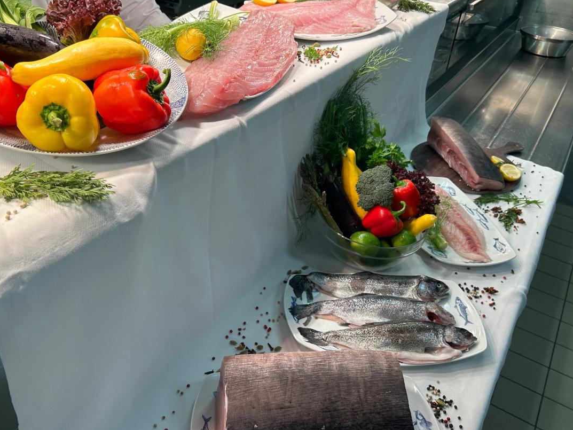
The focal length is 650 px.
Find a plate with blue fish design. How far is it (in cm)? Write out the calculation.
Location: (448, 304)
Endpoints: (285, 315), (482, 323)
Apparent size = √((482 - 285)² + (323 - 315)²) = 197 px
True size ≈ 39.3 cm
Distance = focal length · true size / apparent size = 650 · 39.3 / 197 = 129.7 cm
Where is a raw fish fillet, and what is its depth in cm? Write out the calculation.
Location: (327, 14)
Endpoints: (241, 8), (375, 15)
Apparent size = √((375 - 241)² + (15 - 8)²) = 134 px
True size ≈ 32.5 cm
Distance = focal length · true size / apparent size = 650 · 32.5 / 134 = 157.6 cm
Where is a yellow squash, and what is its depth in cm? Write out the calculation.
Location: (83, 59)
Endpoints: (10, 74), (146, 47)
Apparent size = √((146 - 10)² + (74 - 47)²) = 139 px
True size ≈ 20.4 cm
Distance = focal length · true size / apparent size = 650 · 20.4 / 139 = 95.4 cm
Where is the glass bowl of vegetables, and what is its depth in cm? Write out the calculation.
Location: (365, 250)
Endpoints: (319, 235), (416, 251)
Apparent size = √((416 - 319)² + (251 - 235)²) = 98 px
True size ≈ 20.5 cm
Distance = focal length · true size / apparent size = 650 · 20.5 / 98 = 136.0 cm
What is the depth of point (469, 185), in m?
1.772
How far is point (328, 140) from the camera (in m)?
1.452
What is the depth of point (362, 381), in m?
1.012
